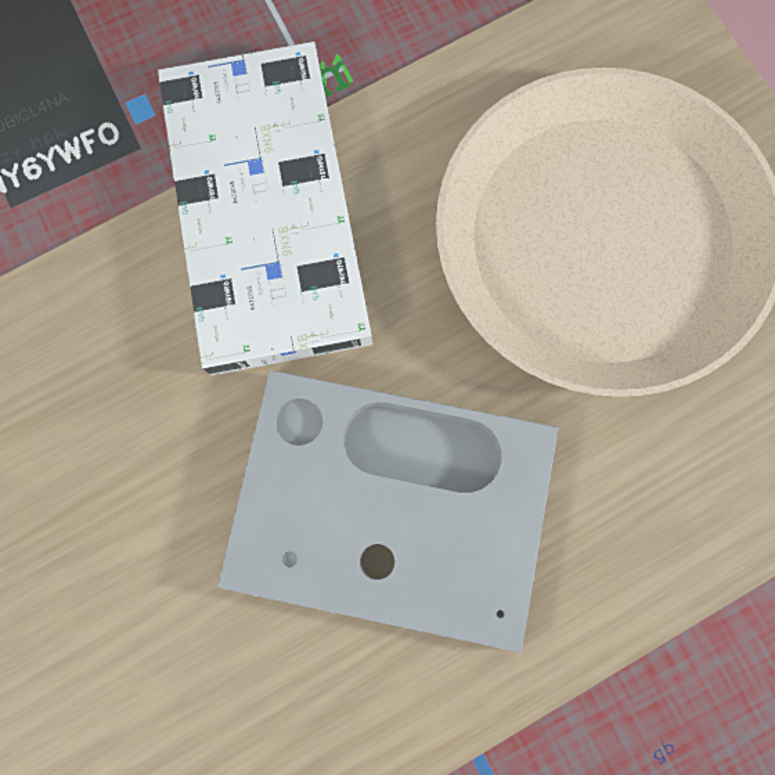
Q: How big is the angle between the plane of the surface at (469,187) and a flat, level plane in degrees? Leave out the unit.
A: 43
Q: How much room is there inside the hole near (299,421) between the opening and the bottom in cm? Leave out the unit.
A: 0.6
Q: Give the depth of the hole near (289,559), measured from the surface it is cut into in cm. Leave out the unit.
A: 0.3
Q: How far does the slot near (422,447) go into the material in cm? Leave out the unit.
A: 1.5
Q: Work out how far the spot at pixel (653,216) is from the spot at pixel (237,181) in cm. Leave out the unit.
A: 26.2
